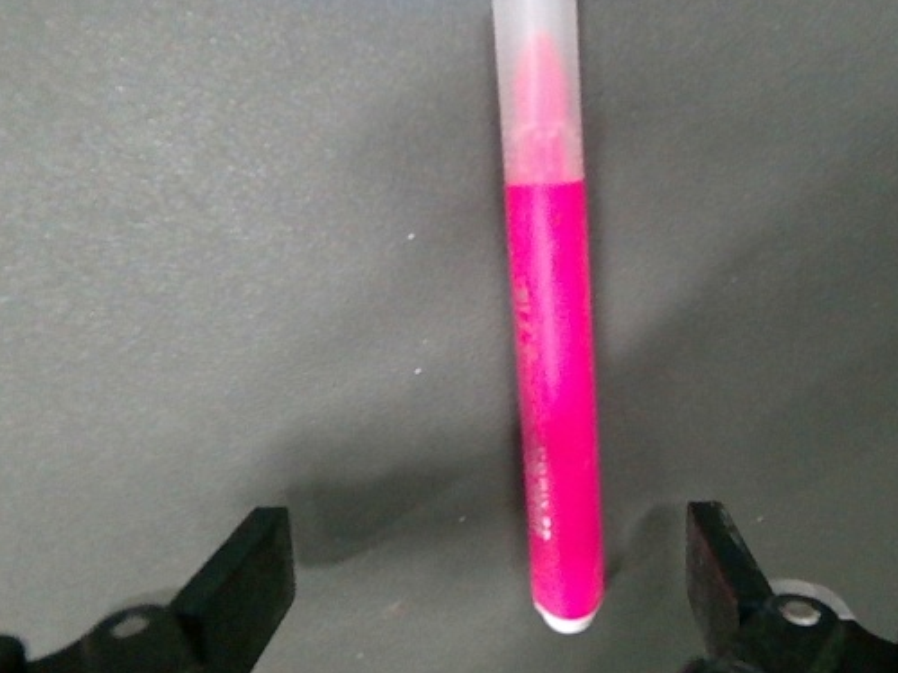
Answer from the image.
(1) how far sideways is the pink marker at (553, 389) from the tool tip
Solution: Right 14 mm.
